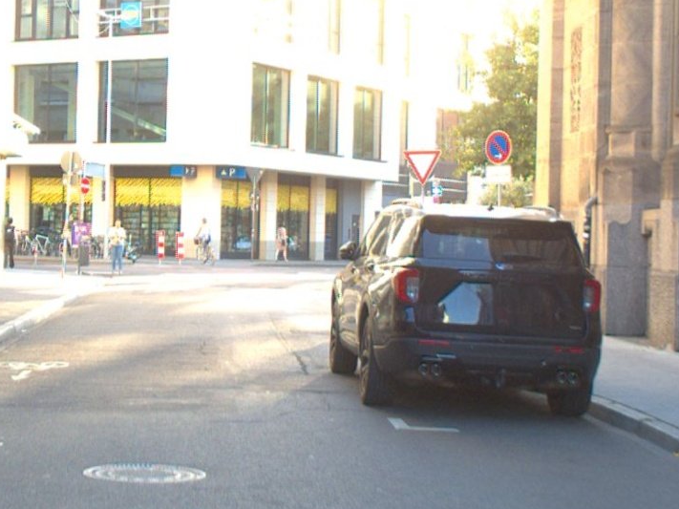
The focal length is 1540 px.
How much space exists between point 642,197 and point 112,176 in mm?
47157

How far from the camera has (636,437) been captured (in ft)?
40.2

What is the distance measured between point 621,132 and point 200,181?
43.7m

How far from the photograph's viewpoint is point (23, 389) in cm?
1401

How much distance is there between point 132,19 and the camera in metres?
65.0

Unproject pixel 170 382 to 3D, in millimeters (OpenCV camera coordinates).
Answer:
(-1612, 1169, 14704)

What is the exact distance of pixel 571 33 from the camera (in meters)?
26.0

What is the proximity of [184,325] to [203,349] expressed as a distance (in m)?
4.17

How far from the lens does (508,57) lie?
6053cm

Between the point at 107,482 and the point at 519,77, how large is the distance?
52147 millimetres

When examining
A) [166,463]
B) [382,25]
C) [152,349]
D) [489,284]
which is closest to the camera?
[166,463]

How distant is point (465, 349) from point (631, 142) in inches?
418

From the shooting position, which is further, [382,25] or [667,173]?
[382,25]

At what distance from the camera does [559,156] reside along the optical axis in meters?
26.2

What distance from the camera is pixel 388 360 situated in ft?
43.8

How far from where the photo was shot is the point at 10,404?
42.3ft

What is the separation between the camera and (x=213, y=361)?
56.0ft

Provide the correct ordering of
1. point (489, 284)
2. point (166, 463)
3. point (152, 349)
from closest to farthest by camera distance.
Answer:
point (166, 463) < point (489, 284) < point (152, 349)

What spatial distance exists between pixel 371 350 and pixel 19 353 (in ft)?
17.6

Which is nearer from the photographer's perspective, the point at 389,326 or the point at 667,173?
the point at 389,326

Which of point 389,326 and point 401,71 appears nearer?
point 389,326

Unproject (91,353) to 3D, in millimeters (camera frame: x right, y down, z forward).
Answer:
(-2872, 1105, 17758)

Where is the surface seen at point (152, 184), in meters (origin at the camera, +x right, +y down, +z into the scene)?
(-8.13, -2.89, 66.76)
